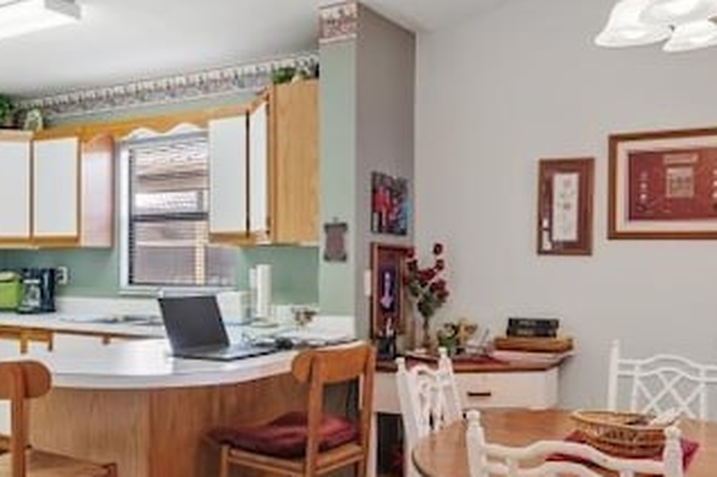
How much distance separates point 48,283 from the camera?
216 inches

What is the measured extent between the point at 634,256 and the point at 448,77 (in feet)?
4.25

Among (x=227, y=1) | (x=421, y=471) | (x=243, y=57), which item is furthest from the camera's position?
(x=243, y=57)

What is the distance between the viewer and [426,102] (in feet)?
14.3

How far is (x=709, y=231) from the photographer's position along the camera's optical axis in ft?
12.4

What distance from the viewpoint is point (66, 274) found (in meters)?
5.52

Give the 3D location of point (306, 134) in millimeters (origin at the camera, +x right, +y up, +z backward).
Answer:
(-269, 516, -3978)

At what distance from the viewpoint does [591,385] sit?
157 inches

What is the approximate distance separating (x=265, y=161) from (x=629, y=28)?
7.21 ft

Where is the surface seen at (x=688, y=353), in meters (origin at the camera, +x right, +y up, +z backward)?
(1.46, -0.52, -3.79)

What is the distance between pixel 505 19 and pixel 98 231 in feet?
9.39

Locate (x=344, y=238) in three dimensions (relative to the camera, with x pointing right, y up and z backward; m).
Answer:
(-0.07, 0.00, -3.77)

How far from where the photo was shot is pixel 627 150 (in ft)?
12.9

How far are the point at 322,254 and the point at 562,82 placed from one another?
145cm

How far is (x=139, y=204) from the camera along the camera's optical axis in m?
5.28

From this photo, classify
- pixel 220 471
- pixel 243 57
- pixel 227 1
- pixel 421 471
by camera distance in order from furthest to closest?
pixel 243 57 > pixel 227 1 > pixel 220 471 > pixel 421 471

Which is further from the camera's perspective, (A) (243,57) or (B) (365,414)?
(A) (243,57)

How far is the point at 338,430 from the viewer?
2.76 metres

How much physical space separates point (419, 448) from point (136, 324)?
2.88 metres

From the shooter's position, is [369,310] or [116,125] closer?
[369,310]

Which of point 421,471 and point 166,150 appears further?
point 166,150

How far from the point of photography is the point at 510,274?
418 cm

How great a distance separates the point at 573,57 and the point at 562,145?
0.42 metres
